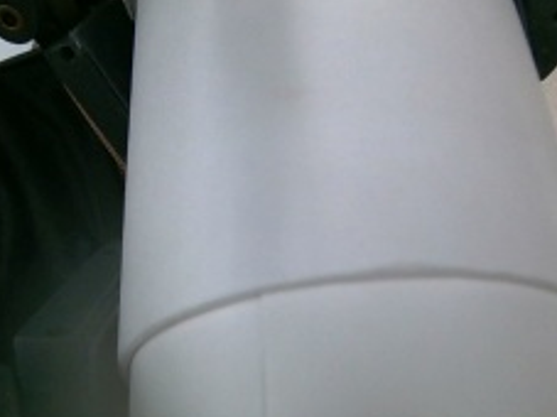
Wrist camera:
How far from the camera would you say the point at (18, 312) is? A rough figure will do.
25cm
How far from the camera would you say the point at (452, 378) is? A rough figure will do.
5cm
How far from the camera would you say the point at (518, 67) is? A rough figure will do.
7cm
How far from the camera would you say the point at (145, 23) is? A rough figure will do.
8cm
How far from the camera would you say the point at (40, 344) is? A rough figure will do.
6cm
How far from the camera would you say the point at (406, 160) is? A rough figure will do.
6cm
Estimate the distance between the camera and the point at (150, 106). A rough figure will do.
7cm
